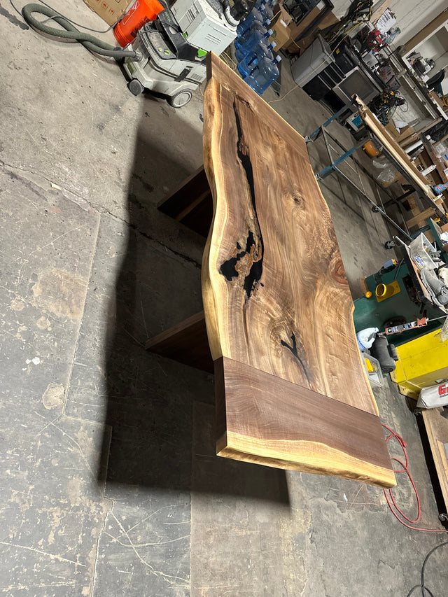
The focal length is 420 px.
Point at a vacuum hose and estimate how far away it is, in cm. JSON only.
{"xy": [73, 32], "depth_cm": 244.2}
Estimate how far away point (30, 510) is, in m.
1.54
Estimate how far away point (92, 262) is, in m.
2.00
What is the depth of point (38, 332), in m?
1.75
